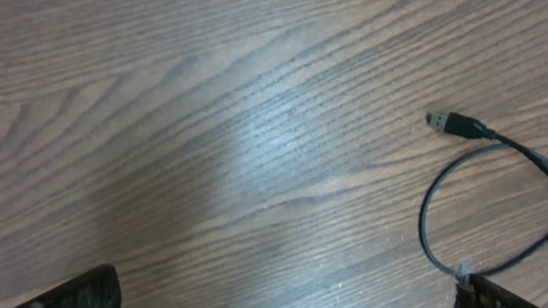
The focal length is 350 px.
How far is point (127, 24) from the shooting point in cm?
25.1

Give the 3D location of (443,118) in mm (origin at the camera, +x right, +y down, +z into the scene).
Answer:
(140, -29, 278)

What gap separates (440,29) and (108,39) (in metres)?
0.26

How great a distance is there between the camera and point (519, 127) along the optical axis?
0.29m

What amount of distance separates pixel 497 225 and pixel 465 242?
34mm

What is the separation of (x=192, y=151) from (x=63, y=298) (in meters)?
0.19

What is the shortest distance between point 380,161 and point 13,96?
267 millimetres

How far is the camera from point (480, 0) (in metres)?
0.29

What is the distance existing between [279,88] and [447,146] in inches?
5.87

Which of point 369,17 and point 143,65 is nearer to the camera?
point 143,65

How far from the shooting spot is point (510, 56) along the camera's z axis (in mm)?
291

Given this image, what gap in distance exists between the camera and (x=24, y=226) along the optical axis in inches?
9.50

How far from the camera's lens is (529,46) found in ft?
0.96

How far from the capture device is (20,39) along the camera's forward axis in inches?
9.54

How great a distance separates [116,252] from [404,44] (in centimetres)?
27.2

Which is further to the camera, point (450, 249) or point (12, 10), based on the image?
point (450, 249)

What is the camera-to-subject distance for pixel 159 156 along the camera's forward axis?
0.830 feet

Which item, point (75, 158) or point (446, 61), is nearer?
point (75, 158)

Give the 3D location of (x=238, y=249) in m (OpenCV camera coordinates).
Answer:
(-0.027, 0.072, 0.260)

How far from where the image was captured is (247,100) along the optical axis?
0.26 meters

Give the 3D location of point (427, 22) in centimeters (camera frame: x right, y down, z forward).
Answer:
(12.7, -10.8, 28.0)
